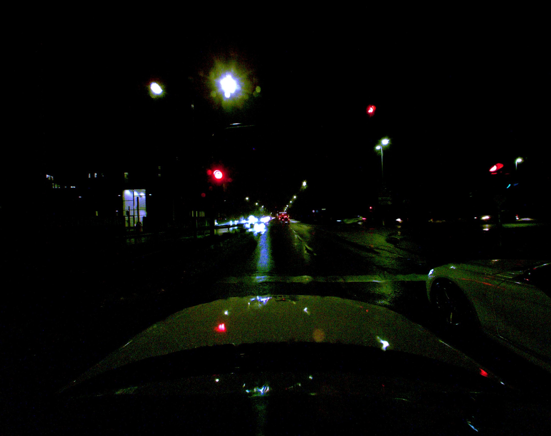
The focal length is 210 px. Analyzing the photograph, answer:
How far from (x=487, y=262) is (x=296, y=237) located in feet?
41.6

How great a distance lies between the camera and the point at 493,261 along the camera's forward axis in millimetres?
2647

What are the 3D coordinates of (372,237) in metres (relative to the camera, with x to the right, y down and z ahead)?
(6.28, 1.41, 13.97)

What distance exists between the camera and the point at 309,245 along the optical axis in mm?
11001

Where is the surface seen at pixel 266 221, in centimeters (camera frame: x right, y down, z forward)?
(-254, 95, 4234)

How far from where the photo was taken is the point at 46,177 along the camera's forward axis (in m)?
2.75

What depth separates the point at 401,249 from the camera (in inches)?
362

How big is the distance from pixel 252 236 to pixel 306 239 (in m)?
3.80

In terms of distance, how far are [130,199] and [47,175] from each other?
99.8 feet

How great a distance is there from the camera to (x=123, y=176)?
42.7 m

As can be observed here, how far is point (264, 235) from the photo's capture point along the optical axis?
1722cm

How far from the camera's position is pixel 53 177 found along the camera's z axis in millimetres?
2716

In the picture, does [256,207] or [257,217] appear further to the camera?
[257,217]

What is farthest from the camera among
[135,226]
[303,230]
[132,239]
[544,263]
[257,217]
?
[257,217]

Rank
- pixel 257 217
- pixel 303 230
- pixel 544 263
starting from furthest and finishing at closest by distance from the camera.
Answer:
pixel 257 217
pixel 303 230
pixel 544 263

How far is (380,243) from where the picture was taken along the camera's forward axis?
11.5 meters

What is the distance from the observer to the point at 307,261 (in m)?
7.21

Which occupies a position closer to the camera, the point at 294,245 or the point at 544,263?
the point at 544,263

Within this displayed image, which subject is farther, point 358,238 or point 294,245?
point 358,238

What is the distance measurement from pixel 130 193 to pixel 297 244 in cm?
2721

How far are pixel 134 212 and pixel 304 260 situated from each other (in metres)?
29.5

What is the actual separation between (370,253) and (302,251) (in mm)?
2781

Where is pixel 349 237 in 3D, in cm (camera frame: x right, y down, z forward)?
(487, 144, 1440)
